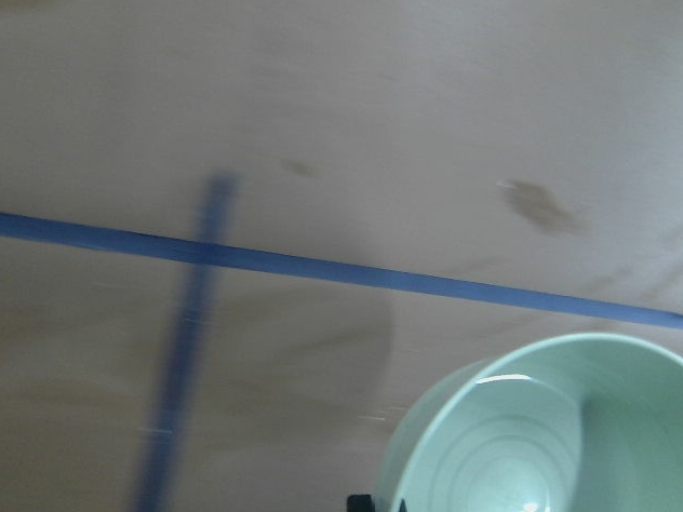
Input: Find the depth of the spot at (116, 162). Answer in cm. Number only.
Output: 22.5
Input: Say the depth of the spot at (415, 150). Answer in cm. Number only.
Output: 27.1
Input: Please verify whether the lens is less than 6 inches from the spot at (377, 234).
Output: Nope.
